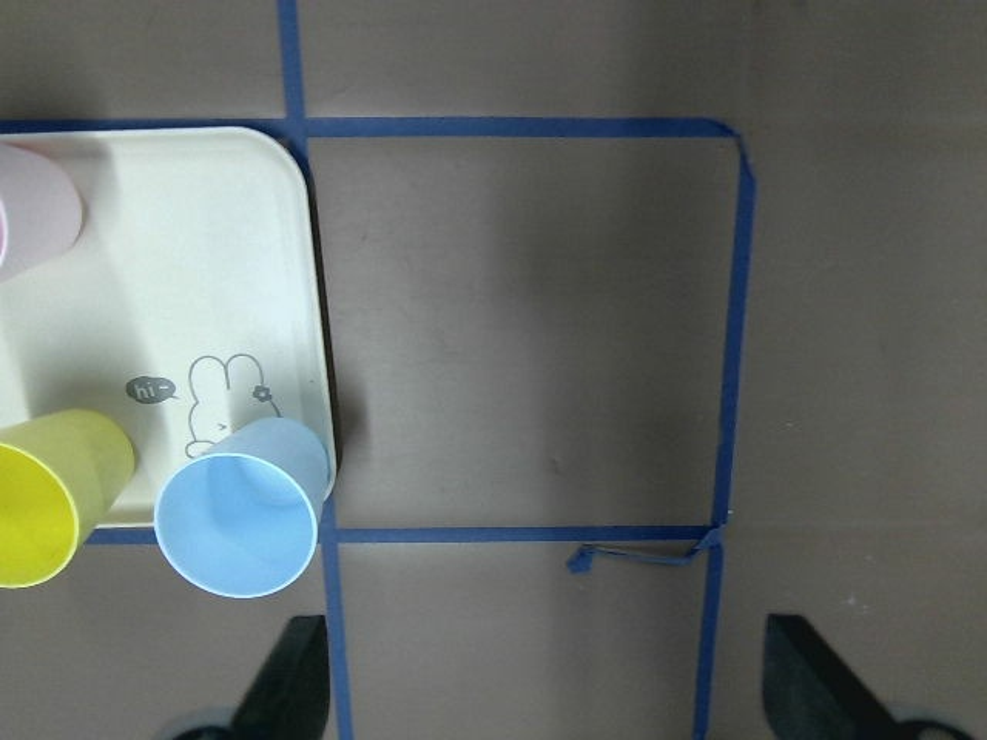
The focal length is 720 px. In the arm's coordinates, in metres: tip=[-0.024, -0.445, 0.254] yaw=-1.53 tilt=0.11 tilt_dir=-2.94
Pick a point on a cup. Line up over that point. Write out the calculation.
Cup: pixel (238, 515)
Where the gripper would land: (513, 374)
Error right in the picture ≈ -0.156 m
Error up in the picture ≈ -0.071 m
Picture right, in the arm's axes = (cos(yaw), sin(yaw)) = (cos(-1.53), sin(-1.53)) = (0.041, -0.999)
Picture up, in the arm's axes = (-sin(yaw), cos(yaw)) = (0.999, 0.041)
Move = error right · picture right + error up · picture up = -0.156 · (0.041, -0.999) + (-0.071) · (0.999, 0.041) = (-0.077, 0.153) m
New position = tip + move = (-0.024, -0.445) + (-0.077, 0.153) = (-0.101, -0.292) m
Distance to move = √((-0.077)² + 0.153²) = 0.171 m
Lined up before moving (within 0.02 m)? 0.171 ≥ 0.02, so no
